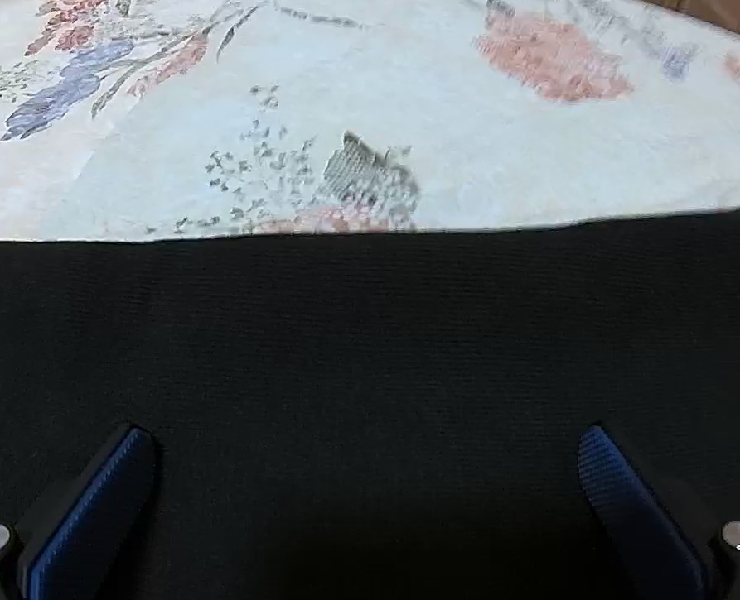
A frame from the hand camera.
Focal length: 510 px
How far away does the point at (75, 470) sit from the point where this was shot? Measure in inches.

Maybe 3.9 in.

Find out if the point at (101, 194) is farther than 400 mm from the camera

no

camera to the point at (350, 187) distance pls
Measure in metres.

Estimated at 0.176 m.

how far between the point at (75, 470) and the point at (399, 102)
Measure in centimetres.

It comes to 18.7 cm.

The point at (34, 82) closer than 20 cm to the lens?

no

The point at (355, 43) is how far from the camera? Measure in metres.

I'd say 0.245 m.

